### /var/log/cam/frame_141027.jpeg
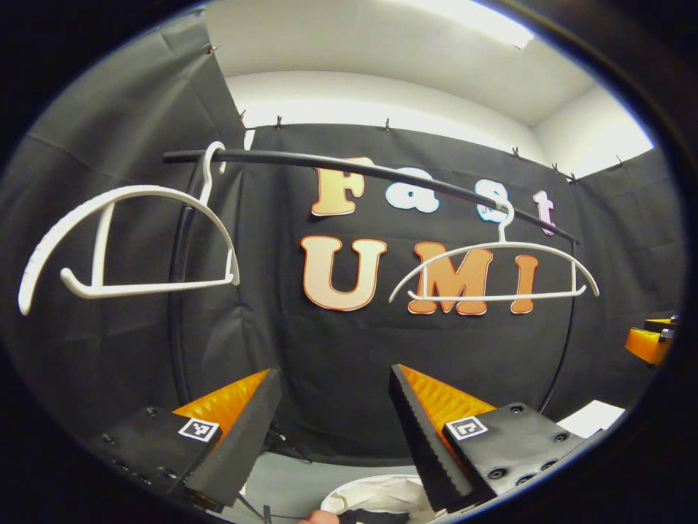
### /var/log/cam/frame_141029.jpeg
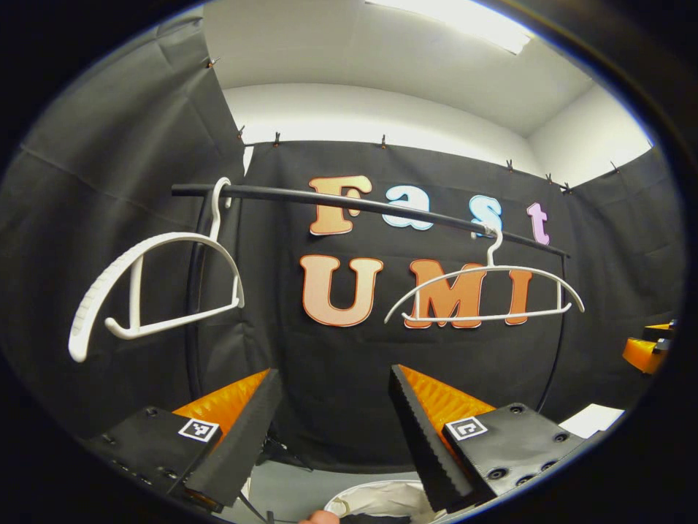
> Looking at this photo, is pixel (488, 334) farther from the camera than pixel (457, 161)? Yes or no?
No.
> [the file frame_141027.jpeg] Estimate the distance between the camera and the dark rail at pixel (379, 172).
0.292 meters.
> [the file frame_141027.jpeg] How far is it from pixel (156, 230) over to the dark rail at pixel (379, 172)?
0.614 meters.
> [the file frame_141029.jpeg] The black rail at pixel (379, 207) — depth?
0.332 meters.
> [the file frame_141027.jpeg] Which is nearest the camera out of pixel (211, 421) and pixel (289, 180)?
Pixel (211, 421).
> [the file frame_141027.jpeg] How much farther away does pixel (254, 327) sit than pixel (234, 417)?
0.856 meters.
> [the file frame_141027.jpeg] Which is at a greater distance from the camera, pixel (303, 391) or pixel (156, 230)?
Pixel (303, 391).
